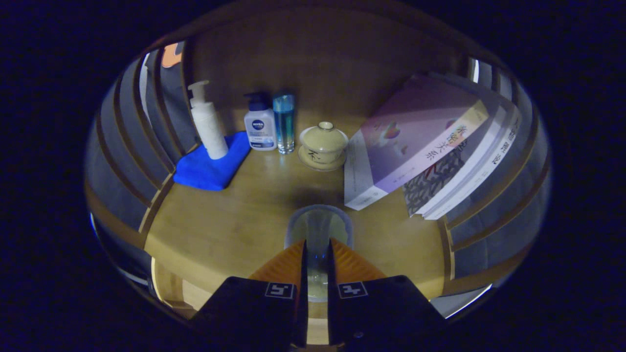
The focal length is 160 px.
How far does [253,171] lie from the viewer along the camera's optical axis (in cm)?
27.1

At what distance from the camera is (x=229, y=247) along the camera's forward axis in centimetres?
17.9

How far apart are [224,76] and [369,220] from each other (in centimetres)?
38.6

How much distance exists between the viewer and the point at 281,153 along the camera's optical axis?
305 millimetres

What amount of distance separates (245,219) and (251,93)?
0.814 ft

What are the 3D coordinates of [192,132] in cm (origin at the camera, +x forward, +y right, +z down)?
(26.6, -28.6, -13.1)

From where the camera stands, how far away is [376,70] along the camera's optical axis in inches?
6.92

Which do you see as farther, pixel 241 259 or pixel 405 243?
pixel 405 243

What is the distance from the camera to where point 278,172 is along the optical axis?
275 mm

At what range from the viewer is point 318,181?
269 mm

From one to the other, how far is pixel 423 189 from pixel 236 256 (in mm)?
290

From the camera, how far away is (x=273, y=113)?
244 millimetres

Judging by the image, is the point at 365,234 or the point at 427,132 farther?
the point at 365,234

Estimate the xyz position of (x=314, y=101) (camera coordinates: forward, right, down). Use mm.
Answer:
(244, -5, -160)

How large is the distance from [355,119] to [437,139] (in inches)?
7.04

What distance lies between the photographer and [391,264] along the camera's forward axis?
0.588 feet

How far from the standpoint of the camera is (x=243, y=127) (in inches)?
11.89

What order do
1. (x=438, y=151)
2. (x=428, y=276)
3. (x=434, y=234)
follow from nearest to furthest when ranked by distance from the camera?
(x=438, y=151)
(x=428, y=276)
(x=434, y=234)

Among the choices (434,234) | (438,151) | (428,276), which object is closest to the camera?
(438,151)

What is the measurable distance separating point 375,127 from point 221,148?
28.0 cm

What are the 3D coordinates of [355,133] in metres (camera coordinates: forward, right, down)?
(0.295, 0.074, -0.109)

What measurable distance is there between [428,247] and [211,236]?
338mm

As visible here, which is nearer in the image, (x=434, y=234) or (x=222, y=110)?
(x=434, y=234)
